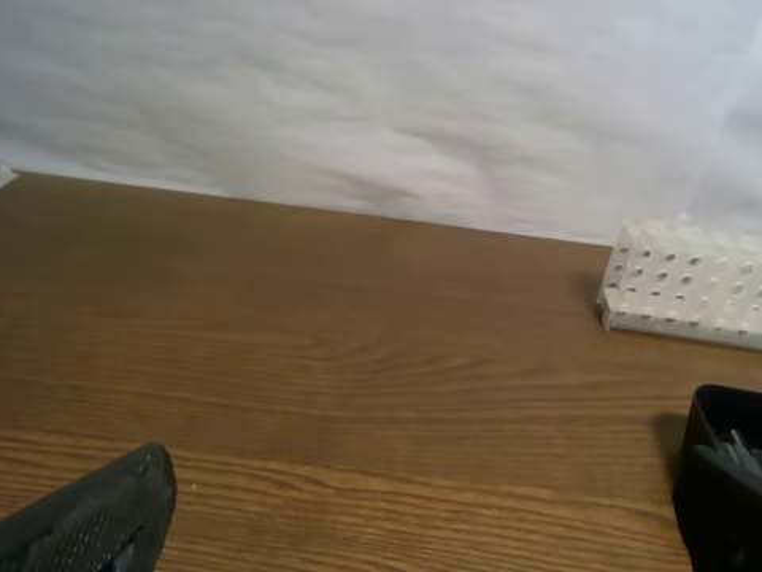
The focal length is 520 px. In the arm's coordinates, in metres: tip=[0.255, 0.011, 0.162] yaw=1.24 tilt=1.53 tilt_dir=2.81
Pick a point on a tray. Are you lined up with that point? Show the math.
Tray: pixel (705, 477)
Where the gripper would land, going straight down: below the image
Error right in the image ≈ 0.046 m
Error up in the image ≈ -0.005 m, ignoring height (the point only appears above the landing spot because of the viewpoint)
Image right, in the arm's axes = (cos(yaw), sin(yaw)) = (cos(1.24), sin(1.24)) = (0.325, 0.946)
Image up, in the arm's axes = (-sin(yaw), cos(yaw)) = (-0.946, 0.325)
Move = error right × image right + error up × image up = 0.046 × (0.325, 0.946) + (-0.005) × (-0.946, 0.325) = (0.020, 0.042) m
Target = tip + move = (0.255, 0.011) + (0.020, 0.042) = (0.275, 0.053) m
Length of the move = √(0.020² + 0.042²) = 0.047 m
Lined up (within 0.02 m)? 0.047 ≥ 0.02, so no
